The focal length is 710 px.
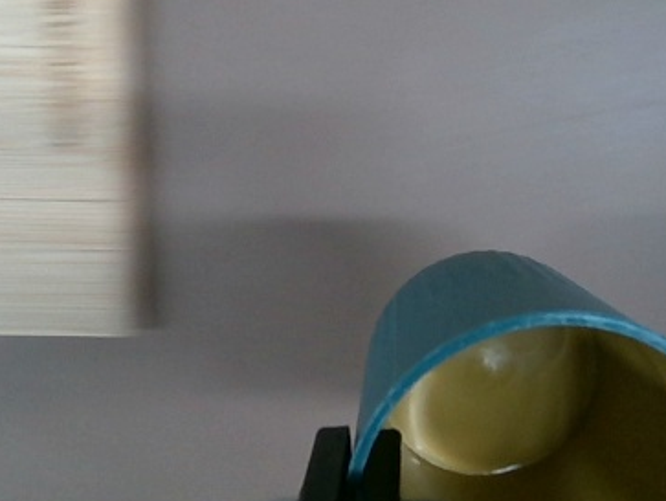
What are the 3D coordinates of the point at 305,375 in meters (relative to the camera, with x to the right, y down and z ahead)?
(-0.013, 0.060, 0.352)

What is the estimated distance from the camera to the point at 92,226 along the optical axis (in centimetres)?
32.9

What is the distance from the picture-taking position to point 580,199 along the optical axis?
0.33 metres

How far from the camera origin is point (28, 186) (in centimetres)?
32.6

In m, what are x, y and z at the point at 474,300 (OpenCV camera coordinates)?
(0.031, 0.011, 0.155)

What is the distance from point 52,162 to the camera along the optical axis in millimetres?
324

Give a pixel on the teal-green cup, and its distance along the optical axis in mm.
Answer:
(566, 426), 214 mm

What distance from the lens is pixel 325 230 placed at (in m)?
0.34

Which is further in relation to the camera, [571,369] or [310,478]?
[571,369]

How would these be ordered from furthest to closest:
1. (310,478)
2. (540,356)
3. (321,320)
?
(321,320), (540,356), (310,478)

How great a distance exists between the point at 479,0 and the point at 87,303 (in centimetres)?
22.6

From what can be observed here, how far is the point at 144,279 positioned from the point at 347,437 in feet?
0.70

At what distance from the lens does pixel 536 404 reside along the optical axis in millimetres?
214

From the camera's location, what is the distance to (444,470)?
0.713ft

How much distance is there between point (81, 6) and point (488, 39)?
17.9cm

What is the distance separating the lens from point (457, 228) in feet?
1.09

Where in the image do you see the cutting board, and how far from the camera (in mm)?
[17, 224], 330 mm

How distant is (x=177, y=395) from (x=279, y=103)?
150mm

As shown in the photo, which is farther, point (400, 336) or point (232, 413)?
point (232, 413)
